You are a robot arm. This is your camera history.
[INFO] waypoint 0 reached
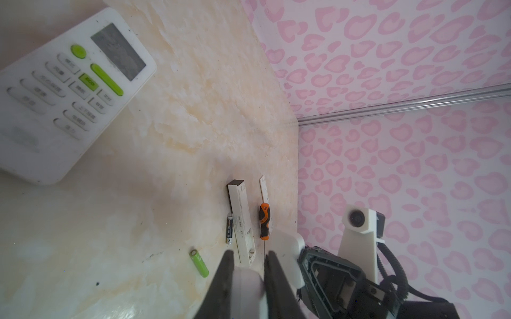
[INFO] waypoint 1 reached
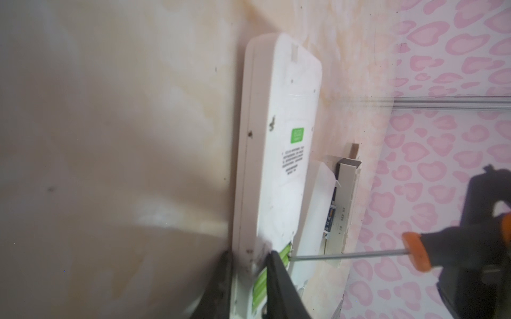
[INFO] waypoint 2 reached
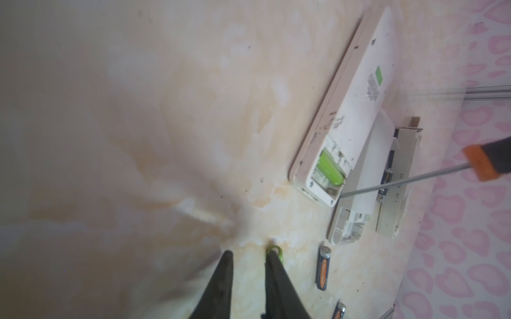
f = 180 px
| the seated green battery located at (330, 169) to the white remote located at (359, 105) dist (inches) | 1.9 |
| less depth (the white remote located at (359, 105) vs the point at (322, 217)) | white remote located at (359, 105) |
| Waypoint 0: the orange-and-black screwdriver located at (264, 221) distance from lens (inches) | 16.3 |
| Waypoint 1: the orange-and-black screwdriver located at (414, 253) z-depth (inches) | 3.9 |
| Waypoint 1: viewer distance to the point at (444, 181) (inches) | 23.6 |
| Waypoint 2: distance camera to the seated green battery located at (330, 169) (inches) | 5.1 |
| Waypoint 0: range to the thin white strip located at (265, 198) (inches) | 18.1 |
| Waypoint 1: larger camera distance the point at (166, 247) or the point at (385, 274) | point at (385, 274) |
